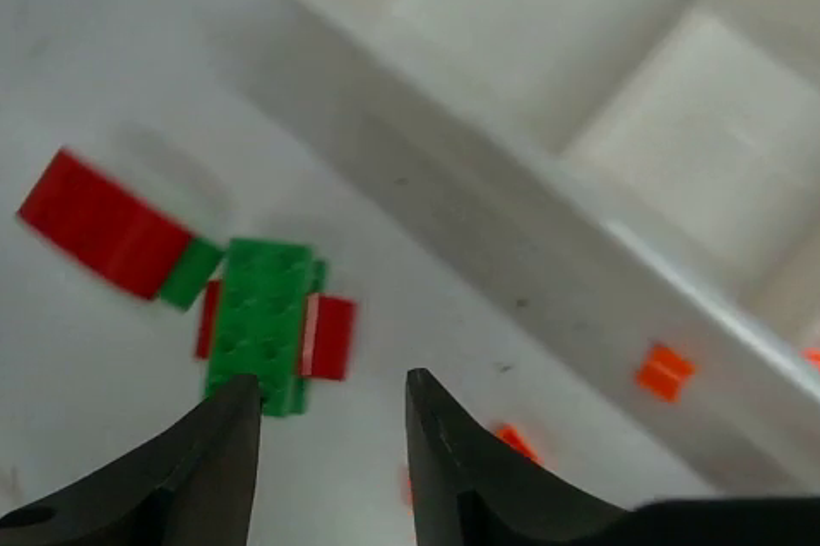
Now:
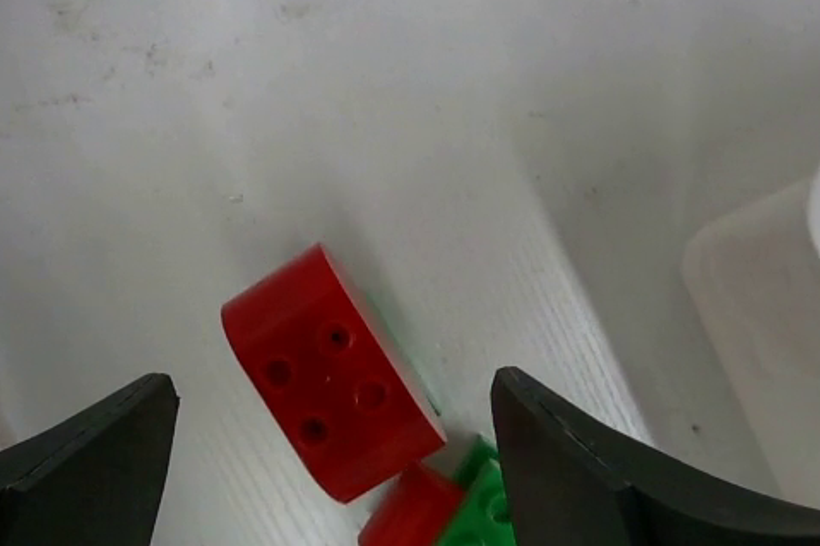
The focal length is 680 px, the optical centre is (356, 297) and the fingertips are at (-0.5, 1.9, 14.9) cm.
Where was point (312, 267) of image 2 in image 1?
[59, 160]
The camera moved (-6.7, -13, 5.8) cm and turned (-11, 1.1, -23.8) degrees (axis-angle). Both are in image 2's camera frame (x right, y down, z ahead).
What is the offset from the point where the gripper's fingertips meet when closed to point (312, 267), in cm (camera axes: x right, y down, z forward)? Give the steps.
In image 1: (59, 160)
Lens distortion: small
Without the rotation = (59, 160) rotated by (11, -1.1, 23.8) degrees = (136, -105)
Parallax in y = -105 − 267 = -372 px
Pixels from centre = -105 − 297 = -402 px
Depth = (focal length × move down − pixels from centre × move ahead) / parallax = (680 × (-13) − (-402) × 5.8) / (-372) = (-8840 − (-2331.6)) / (-372) = -6508.4 / (-372) = 17.5 cm
Right of the camera = (x − centre x) × depth / focal length = (312 − 356) × 17.5 / 680 = -1.1 cm
Down from the camera = (y − centre y) × depth / focal length = (267 − 297) × 17.5 / 680 = -0.8 cm
Offset = (right, down, depth) − fingertips = (-1.1, -0.8, 17.5) − (-0.5, 1.9, 14.9) = (-0.6, -2.7, 2.6) cm
Is that point where the fingertips would close? no
